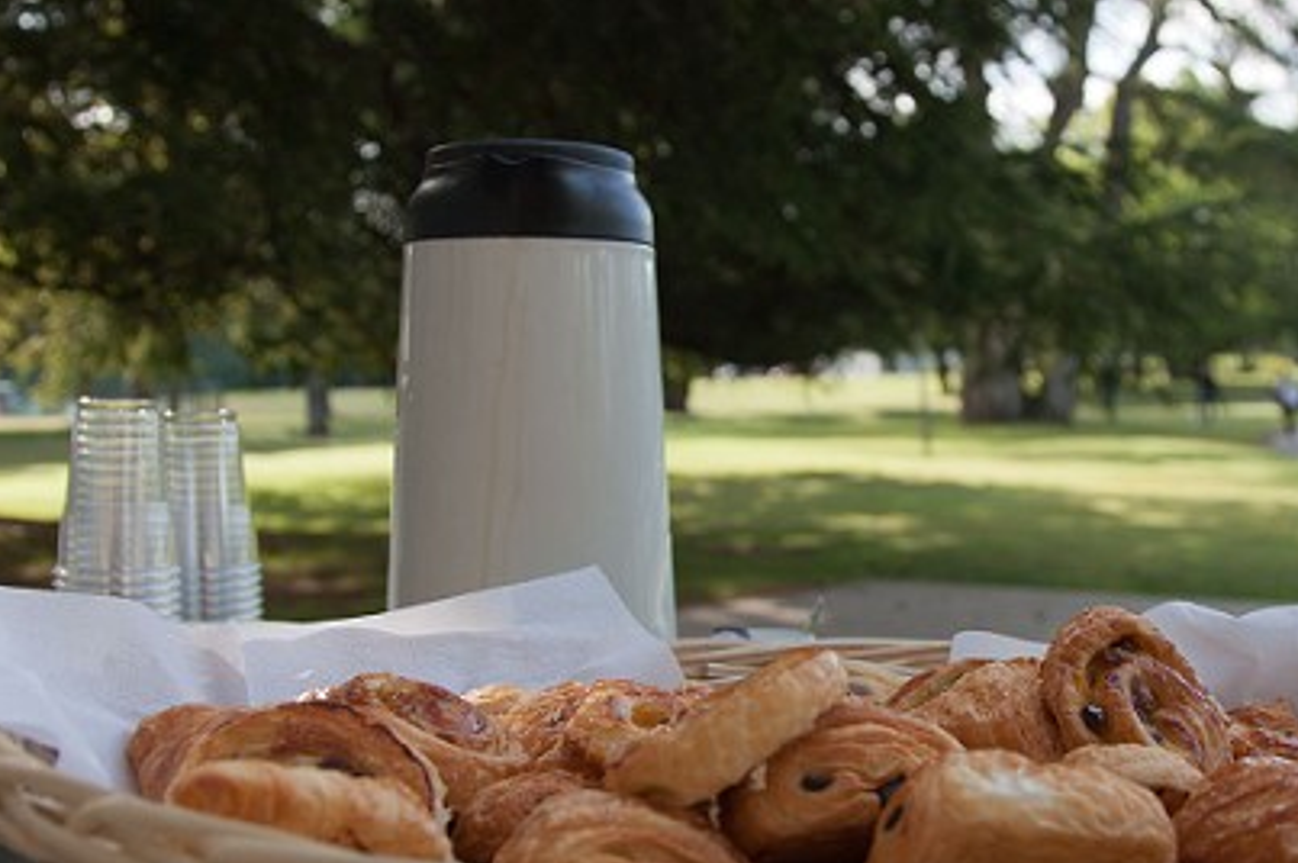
<question>What distance separates the black thermos lid @ [529, 191] from the camera?</question>
<answer>1136 millimeters</answer>
<question>What is the depth value of point [529, 291]?</question>
<answer>1133 millimeters</answer>
<question>Which lies at a shorter distance from the camera: the danish pastry @ [1019, 845] or the white thermos @ [533, 378]?</question>
<answer>the danish pastry</answer>
<question>how far is the black thermos lid @ [529, 191] from the danish pastry @ [1019, 845] in real life</question>
<answer>573 millimeters</answer>
<question>What's the 3D distance the white thermos @ [533, 378] to point [587, 291]?</question>
<answer>45 millimeters</answer>
